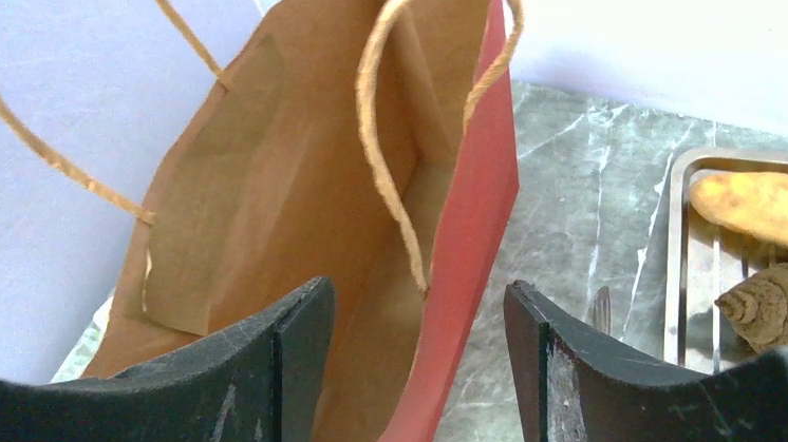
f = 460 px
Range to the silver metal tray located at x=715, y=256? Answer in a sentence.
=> The silver metal tray located at x=715, y=256 sits 402 millimeters from the camera.
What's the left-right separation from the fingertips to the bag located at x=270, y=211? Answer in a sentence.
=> In the left-right direction, the bag located at x=270, y=211 is displaced from the claw by 88 millimeters left.
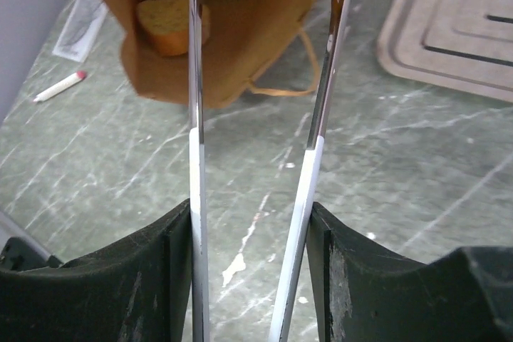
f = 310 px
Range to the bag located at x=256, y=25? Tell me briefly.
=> The bag located at x=256, y=25 sits 367 millimeters from the camera.
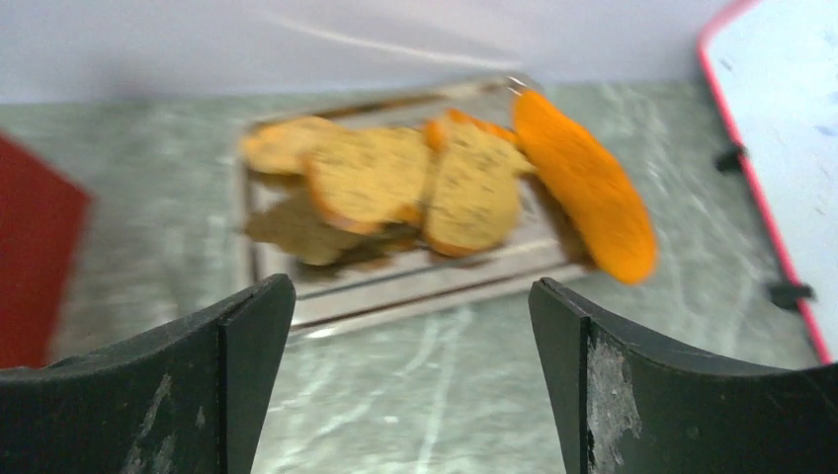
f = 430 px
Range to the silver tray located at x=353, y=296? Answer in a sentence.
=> The silver tray located at x=353, y=296 sits 387 millimeters from the camera.
